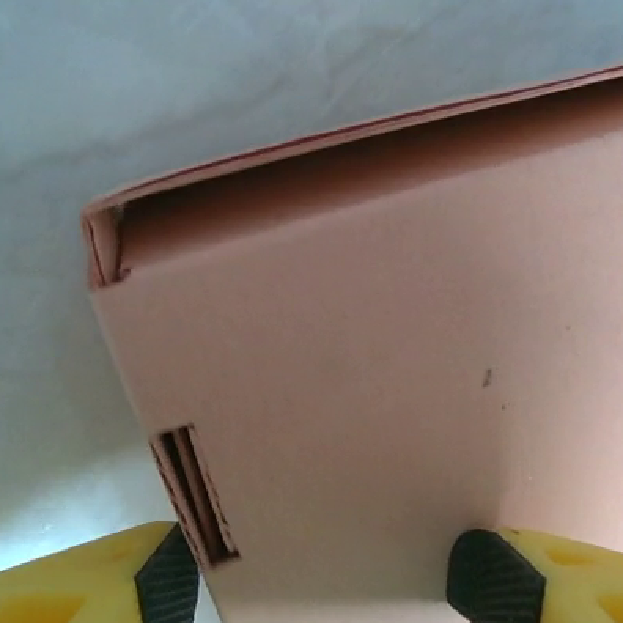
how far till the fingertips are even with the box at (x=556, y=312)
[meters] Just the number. 0.010
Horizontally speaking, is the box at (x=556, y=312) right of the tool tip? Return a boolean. true
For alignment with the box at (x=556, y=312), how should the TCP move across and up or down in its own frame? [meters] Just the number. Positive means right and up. 0.030, 0.036
